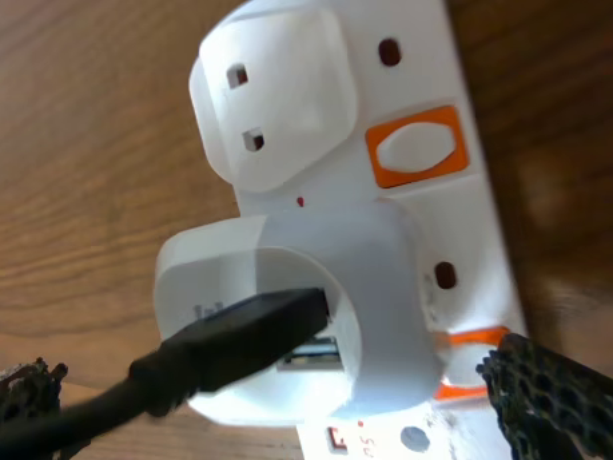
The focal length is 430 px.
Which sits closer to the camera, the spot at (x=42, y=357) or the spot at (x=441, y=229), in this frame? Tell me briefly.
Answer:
The spot at (x=441, y=229), I think.
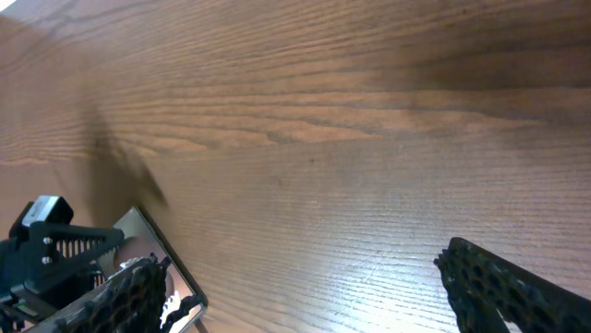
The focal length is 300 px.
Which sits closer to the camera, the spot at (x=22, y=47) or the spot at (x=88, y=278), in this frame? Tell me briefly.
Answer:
The spot at (x=88, y=278), I think.
